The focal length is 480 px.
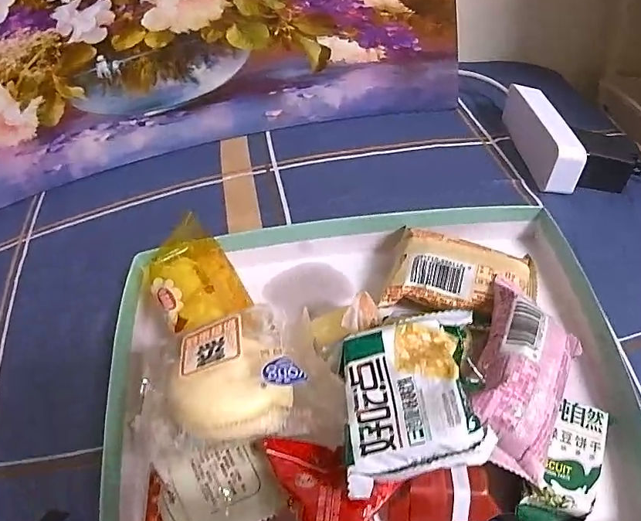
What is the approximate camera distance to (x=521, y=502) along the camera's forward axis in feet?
0.635

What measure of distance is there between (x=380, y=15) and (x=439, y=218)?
217 millimetres

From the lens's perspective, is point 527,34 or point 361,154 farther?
point 527,34

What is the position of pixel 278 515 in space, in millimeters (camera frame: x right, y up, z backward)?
(-20, -126, -211)

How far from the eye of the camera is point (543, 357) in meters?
0.210

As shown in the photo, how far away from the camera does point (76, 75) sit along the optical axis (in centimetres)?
37.8

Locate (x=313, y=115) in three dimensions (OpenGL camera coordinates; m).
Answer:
(-0.004, 0.143, -0.451)

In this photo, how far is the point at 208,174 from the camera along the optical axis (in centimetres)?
41.4

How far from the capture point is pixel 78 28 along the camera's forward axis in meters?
0.353

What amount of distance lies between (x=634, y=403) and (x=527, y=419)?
0.295 ft

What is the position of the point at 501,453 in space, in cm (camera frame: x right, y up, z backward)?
(8.4, -8.2, -19.0)

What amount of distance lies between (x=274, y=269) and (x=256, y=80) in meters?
0.202

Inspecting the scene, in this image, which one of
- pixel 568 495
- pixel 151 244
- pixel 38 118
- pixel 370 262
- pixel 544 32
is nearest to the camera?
pixel 568 495

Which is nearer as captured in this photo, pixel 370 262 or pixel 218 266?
pixel 218 266

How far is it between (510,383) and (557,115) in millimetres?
291

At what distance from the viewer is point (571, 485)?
0.628 feet

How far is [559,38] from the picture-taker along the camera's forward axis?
0.525 m

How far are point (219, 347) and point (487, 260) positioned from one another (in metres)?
0.165

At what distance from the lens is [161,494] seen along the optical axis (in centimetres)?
19.8

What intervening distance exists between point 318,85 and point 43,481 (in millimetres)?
398

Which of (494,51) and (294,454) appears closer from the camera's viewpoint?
(294,454)

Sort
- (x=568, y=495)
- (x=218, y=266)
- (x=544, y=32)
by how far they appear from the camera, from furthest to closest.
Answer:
(x=544, y=32)
(x=218, y=266)
(x=568, y=495)

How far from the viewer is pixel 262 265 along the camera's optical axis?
0.327 metres
